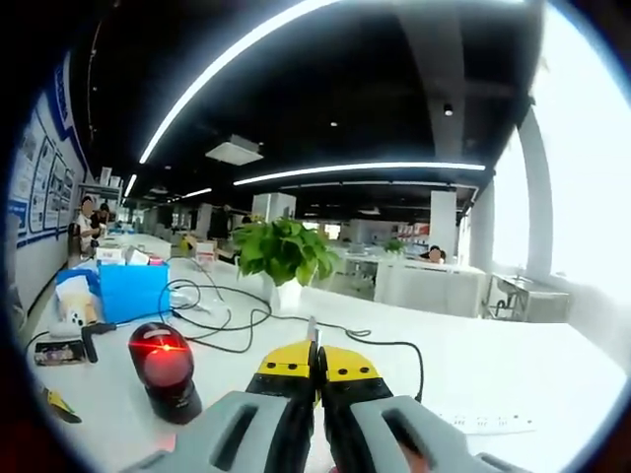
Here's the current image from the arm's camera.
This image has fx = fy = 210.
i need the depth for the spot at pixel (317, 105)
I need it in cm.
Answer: 235.7 centimeters
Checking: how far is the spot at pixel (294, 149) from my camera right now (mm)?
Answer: 3605 millimeters
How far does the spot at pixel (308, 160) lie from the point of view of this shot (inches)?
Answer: 158.3 inches
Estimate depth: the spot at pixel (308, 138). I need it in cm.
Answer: 323.3 centimeters
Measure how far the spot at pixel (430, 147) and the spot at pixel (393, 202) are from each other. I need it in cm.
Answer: 212.6 centimeters
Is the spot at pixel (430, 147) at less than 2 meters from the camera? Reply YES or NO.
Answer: NO
